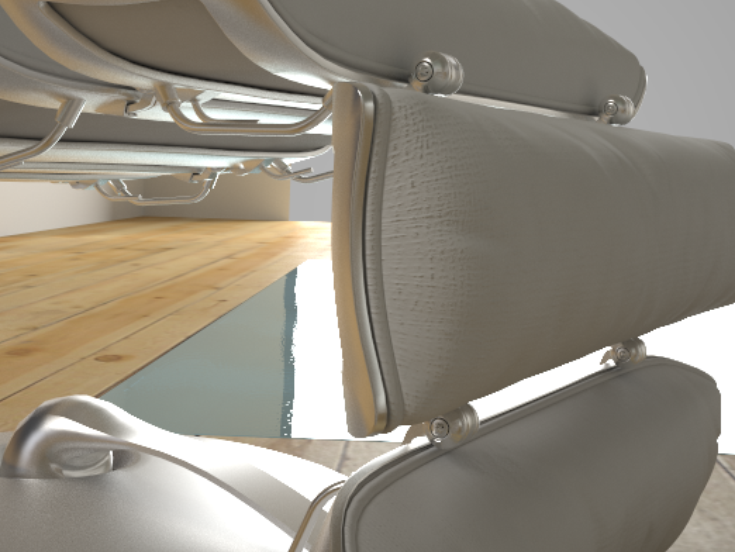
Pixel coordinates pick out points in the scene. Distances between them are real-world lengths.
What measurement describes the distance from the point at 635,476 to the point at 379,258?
333 millimetres

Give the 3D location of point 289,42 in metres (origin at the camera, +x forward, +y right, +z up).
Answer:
(0.48, -0.03, 0.09)

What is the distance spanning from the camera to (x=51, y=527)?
2.45 feet

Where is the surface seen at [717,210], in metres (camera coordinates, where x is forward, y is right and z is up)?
(0.72, 0.20, 0.04)

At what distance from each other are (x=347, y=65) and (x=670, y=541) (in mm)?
427

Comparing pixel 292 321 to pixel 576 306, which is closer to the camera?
pixel 576 306

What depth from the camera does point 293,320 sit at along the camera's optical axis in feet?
7.30

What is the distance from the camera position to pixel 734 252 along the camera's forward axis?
2.48 ft

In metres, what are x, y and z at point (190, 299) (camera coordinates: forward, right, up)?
(2.52, -0.35, -0.04)

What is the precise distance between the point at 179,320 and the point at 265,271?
1.07 metres

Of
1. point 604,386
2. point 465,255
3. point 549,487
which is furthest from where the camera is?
point 604,386

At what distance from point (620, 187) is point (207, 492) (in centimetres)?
39

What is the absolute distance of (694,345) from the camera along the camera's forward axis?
2039mm

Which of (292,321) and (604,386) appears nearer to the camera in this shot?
(604,386)

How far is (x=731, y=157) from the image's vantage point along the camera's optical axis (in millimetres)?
835

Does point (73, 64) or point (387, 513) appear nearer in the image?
point (387, 513)

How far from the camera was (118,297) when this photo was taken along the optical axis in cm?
251

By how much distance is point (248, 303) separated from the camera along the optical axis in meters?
2.47

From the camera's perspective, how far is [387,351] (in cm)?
43

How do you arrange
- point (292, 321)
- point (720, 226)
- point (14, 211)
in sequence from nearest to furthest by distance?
point (720, 226), point (292, 321), point (14, 211)

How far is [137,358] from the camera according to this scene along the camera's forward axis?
175cm

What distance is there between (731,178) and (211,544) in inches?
15.1

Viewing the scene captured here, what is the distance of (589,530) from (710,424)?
10.4 inches
